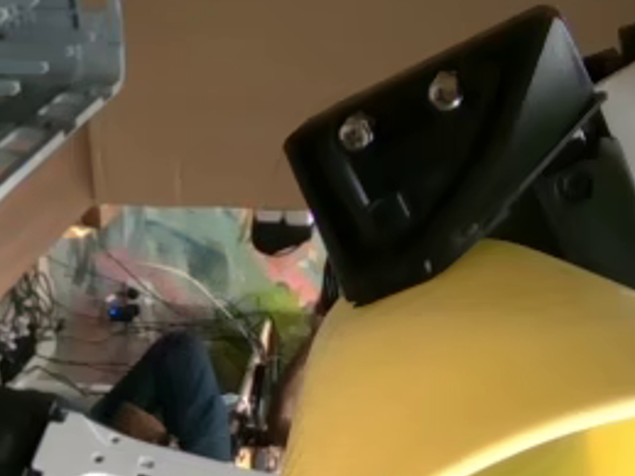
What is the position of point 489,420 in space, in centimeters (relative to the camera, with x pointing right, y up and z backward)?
(1.6, -1.7, -7.6)

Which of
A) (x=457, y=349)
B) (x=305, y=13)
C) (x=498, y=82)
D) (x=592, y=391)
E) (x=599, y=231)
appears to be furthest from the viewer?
(x=305, y=13)

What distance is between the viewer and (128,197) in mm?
937

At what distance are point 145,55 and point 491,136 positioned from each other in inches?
31.00

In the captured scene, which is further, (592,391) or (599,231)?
(599,231)

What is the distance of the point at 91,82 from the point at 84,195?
25.0 cm

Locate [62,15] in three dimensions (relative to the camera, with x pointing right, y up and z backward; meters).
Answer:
(-0.228, 0.197, -0.706)

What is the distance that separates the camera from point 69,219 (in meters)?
0.892

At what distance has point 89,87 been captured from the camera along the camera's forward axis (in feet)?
2.312

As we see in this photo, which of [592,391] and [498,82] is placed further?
[498,82]

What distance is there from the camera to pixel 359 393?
10.1 centimetres

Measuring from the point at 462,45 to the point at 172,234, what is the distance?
2.734 metres

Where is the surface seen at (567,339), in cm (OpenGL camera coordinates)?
(2.8, -1.1, -9.0)

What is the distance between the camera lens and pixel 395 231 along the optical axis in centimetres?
14.9

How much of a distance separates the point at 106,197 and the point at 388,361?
0.879 m

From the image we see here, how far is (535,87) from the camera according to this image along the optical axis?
15.1cm

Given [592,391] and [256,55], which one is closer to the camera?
[592,391]

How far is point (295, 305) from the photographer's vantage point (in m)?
2.860

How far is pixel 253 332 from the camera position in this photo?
292.9 centimetres

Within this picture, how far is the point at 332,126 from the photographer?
16.2cm

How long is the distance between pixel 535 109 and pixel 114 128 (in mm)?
818

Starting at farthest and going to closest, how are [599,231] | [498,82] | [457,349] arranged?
1. [599,231]
2. [498,82]
3. [457,349]

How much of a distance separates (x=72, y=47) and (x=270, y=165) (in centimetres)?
26.5
